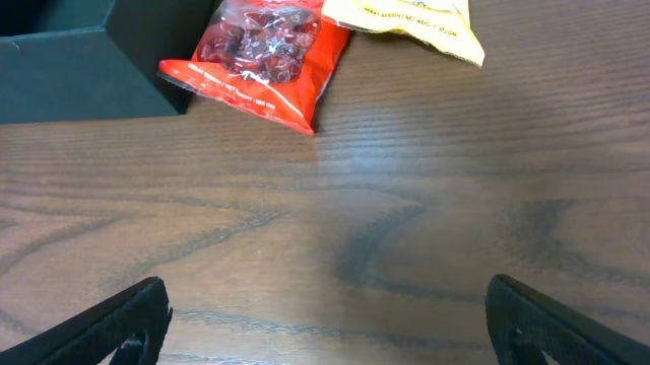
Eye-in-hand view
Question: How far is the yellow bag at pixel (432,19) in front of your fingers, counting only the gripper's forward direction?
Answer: 16.2 cm

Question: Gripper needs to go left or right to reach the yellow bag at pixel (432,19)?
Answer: Right

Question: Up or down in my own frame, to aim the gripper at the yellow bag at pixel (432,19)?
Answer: Up

